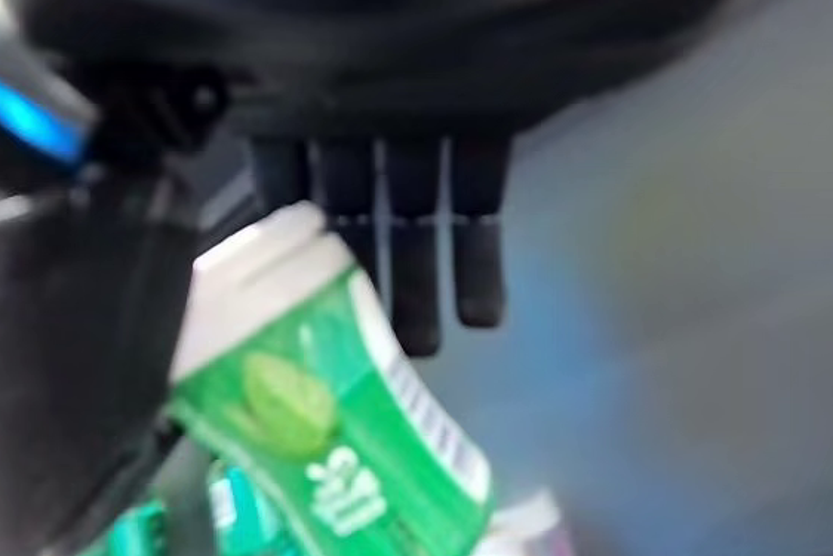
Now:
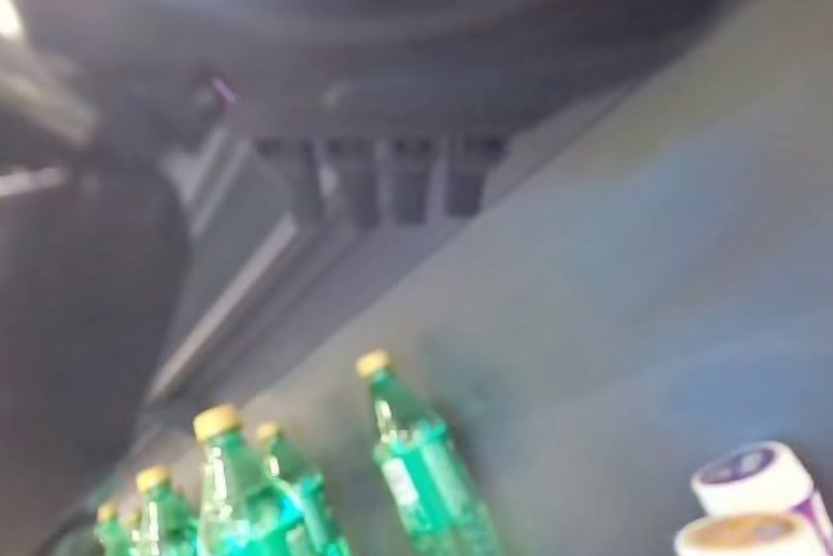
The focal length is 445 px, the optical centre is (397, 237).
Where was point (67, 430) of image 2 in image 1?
on the gripper
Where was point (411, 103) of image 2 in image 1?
moved
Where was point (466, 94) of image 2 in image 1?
moved
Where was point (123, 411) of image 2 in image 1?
on the gripper
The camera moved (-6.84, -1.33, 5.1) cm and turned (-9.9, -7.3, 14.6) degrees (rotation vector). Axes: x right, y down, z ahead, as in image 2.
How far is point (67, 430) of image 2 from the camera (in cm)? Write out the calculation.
In image 1: it moves with the camera, so can't triangulate
Depth by eye ≈ 7.0 cm
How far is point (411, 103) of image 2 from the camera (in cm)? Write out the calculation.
In image 1: it moved, so can't triangulate
Depth by eye ≈ 6.7 cm
